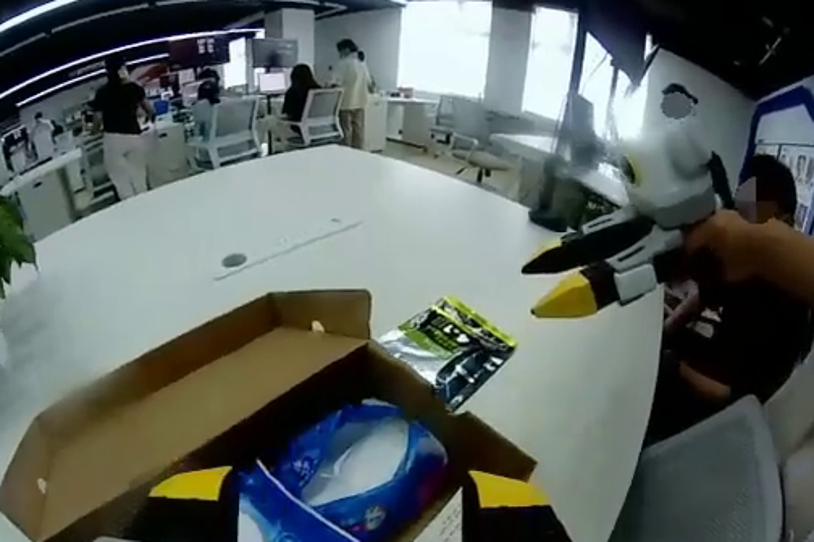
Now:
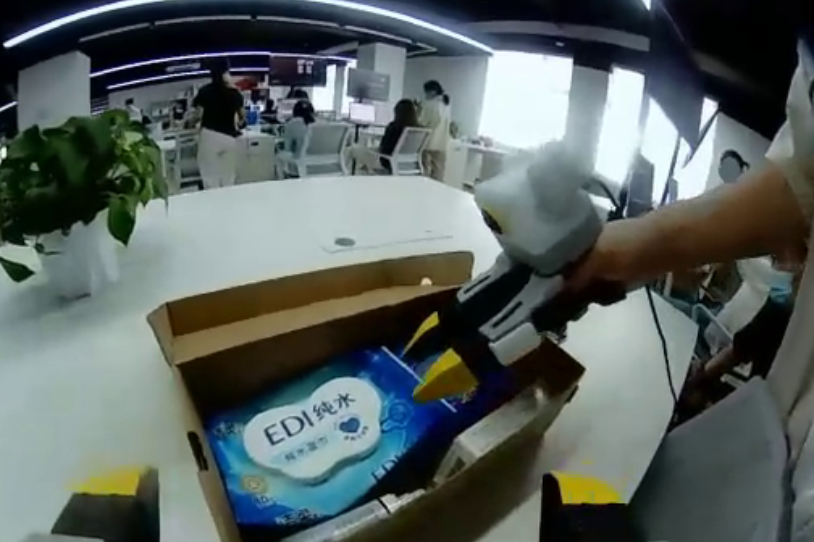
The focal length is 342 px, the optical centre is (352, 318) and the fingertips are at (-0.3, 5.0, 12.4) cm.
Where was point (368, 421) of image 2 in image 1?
out of view
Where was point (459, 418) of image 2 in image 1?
out of view
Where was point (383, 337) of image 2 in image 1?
[258, 446]
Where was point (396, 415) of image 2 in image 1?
out of view
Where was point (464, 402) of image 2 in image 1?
[369, 529]
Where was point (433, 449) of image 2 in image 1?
out of view
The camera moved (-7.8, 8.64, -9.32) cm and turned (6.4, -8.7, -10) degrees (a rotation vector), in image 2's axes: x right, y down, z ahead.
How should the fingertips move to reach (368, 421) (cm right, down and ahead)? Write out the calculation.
Same point in image 1: out of view, so can't triangulate
Depth by eye ≈ 24.6 cm
Right of the camera ≈ 1.2 cm
Down from the camera ≈ 7.6 cm
Offset = (right, down, depth) - fingertips = (1.2, 7.6, 24.6) - (-0.3, 5.0, 12.4) = (1.5, 2.6, 12.2) cm
Would closing now pinch that exact spot? no
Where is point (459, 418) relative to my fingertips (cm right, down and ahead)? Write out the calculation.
Same point in image 1: out of view, so can't triangulate
Depth by eye ≈ 25.5 cm
Right of the camera ≈ 8.5 cm
Down from the camera ≈ 8.0 cm
Offset = (right, down, depth) - fingertips = (8.5, 8.0, 25.5) - (-0.3, 5.0, 12.4) = (8.8, 3.0, 13.1) cm
Would closing now pinch that exact spot? no
